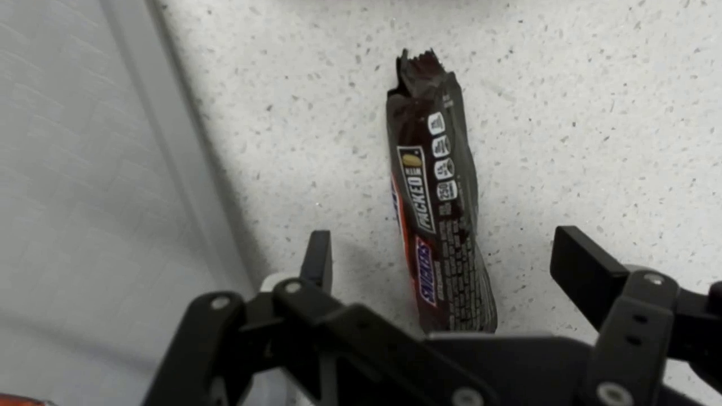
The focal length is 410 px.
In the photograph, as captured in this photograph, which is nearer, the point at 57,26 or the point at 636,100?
the point at 57,26

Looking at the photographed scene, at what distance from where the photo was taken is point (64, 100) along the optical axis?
0.15m

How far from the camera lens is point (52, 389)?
19.0 cm

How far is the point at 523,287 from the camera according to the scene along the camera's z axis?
211mm

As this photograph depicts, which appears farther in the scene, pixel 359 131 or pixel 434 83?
pixel 359 131

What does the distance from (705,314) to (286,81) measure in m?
0.15

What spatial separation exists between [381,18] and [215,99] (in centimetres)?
7.2

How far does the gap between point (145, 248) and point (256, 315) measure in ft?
0.31

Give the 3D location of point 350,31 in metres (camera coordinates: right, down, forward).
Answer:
(-0.006, -0.065, 0.160)

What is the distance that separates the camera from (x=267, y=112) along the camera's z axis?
166 millimetres

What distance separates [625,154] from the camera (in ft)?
0.64

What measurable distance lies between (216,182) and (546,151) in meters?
0.14

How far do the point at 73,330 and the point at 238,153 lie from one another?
4.33 inches

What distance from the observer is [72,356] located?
18.7 centimetres

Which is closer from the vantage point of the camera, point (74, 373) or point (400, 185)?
point (400, 185)

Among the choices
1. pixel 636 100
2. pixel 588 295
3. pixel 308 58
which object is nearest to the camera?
pixel 588 295

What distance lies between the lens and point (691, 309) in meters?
0.11

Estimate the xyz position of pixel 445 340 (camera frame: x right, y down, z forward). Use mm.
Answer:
(18, 31, 91)

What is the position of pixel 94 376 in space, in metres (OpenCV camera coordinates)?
(-0.126, 0.083, 0.192)

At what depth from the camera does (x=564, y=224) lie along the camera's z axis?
20.2 centimetres

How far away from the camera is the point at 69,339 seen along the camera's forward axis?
0.603 feet

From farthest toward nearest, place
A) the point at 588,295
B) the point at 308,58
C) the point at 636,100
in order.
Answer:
the point at 636,100, the point at 308,58, the point at 588,295

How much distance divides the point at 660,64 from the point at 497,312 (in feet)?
0.43
